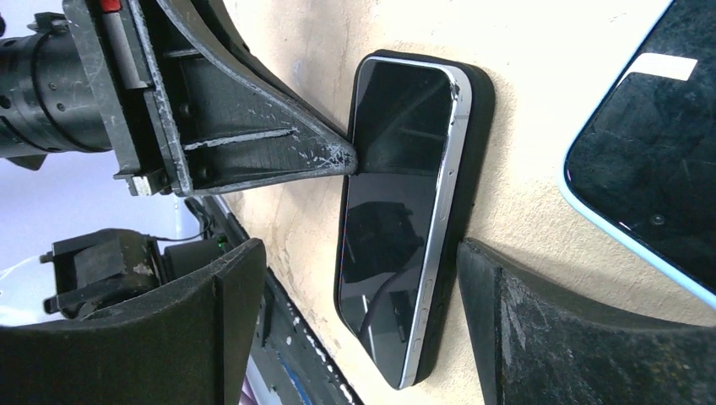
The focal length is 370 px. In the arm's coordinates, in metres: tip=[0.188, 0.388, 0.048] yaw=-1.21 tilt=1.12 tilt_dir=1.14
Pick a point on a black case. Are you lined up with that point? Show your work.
Black case: pixel (483, 90)
Going straight down, the gripper lands at: (397, 238)
Error right in the picture: about 0.033 m
Error up in the picture: about 0.059 m
Picture right, in the arm's axes = (cos(yaw), sin(yaw)) = (cos(-1.21), sin(-1.21)) = (0.353, -0.936)
Picture up, in the arm's axes = (-sin(yaw), cos(yaw)) = (0.936, 0.353)
Move = error right * picture right + error up * picture up = 0.033 * (0.353, -0.936) + 0.059 * (0.936, 0.353) = (0.067, -0.010) m
Target = tip + move = (0.188, 0.388) + (0.067, -0.010) = (0.255, 0.378) m
Length of the move = sqrt(0.067^2 + (-0.010)^2) = 0.068 m
Lined up (within 0.02 m)? 0.068 >= 0.02, so no
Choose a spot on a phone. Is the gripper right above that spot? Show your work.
Phone: pixel (424, 96)
Going straight down, the gripper lands at: (397, 238)
Error right in the picture: about 0.017 m
Error up in the picture: about 0.058 m
Picture right, in the arm's axes = (cos(yaw), sin(yaw)) = (cos(-1.21), sin(-1.21)) = (0.353, -0.936)
Picture up, in the arm's axes = (-sin(yaw), cos(yaw)) = (0.936, 0.353)
Move = error right * picture right + error up * picture up = 0.017 * (0.353, -0.936) + 0.058 * (0.936, 0.353) = (0.060, 0.005) m
Target = tip + move = (0.188, 0.388) + (0.060, 0.005) = (0.248, 0.393) m
Length of the move = sqrt(0.060^2 + 0.005^2) = 0.060 m
Lined up (within 0.02 m)? 0.060 >= 0.02, so no
